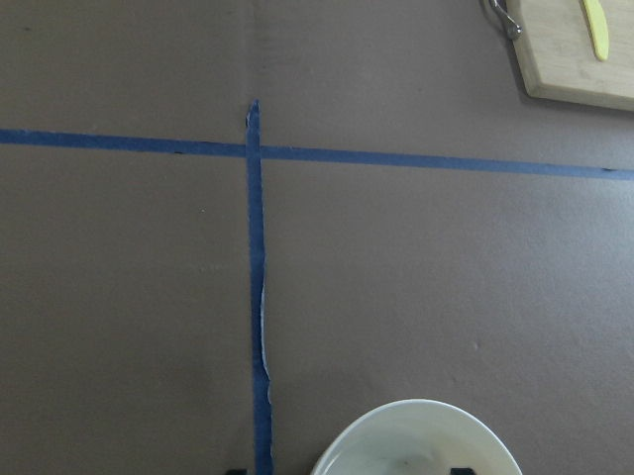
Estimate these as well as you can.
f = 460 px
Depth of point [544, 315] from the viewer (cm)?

about 32.1 cm

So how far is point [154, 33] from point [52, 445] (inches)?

about 10.2 in

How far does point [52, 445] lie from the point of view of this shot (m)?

about 0.220 m

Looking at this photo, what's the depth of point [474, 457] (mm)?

about 243 mm

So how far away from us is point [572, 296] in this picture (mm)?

about 334 mm

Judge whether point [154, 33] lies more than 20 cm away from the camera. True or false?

true

